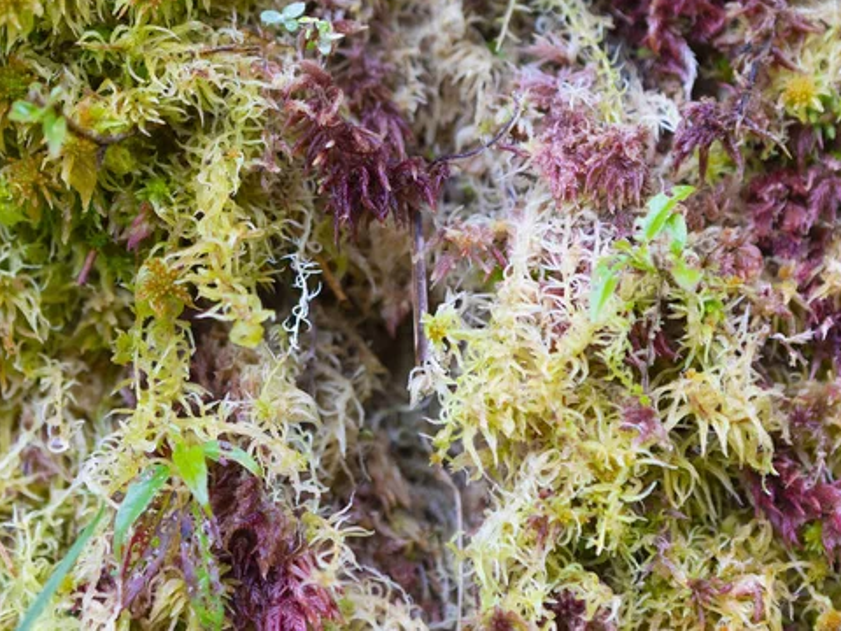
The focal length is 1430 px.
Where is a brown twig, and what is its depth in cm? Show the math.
Location: (417, 239)
Endpoints: (417, 361), (515, 95)
Apparent span = sqrt((515 - 417)^2 + (361 - 95)^2) = 283 px
Actual span: about 5.1 cm
Distance from the camera = focal length * actual span / apparent span = 1430 * 5.1 / 283 = 25.8 cm
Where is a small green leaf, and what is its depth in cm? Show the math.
Location: (137, 503)
Endpoints: (114, 556), (160, 465)
Apparent span = sqrt((160 - 114)^2 + (556 - 465)^2) = 102 px
Actual span: about 1.6 cm
Distance from the camera = focal length * actual span / apparent span = 1430 * 1.6 / 102 = 22.4 cm
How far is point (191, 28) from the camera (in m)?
0.25
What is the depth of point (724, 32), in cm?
26.3
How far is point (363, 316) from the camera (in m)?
0.27
